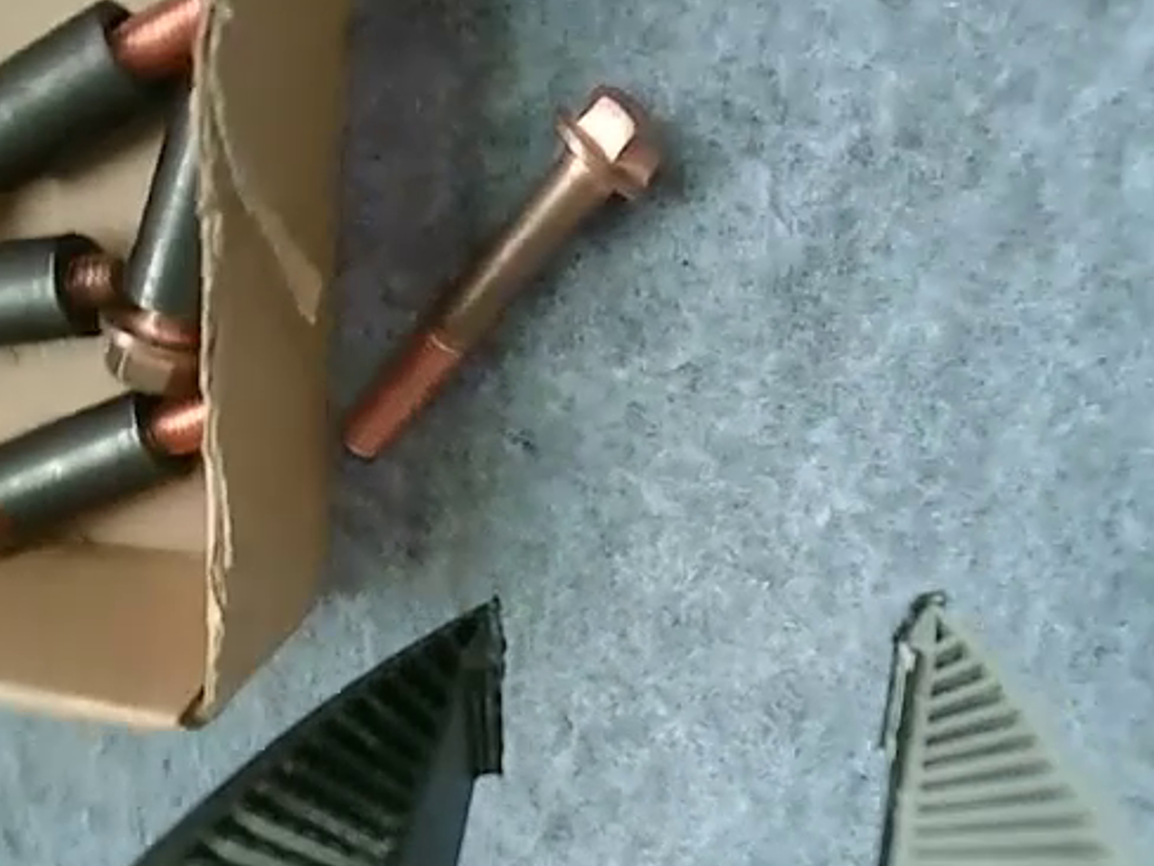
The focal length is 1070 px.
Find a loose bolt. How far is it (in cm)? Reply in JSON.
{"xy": [497, 278], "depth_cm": 17.3}
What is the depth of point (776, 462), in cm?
18.2
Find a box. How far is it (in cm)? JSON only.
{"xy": [273, 254], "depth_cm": 15.7}
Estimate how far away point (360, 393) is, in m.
0.191
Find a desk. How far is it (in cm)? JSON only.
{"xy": [994, 254], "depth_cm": 16.7}
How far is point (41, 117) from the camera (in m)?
0.175
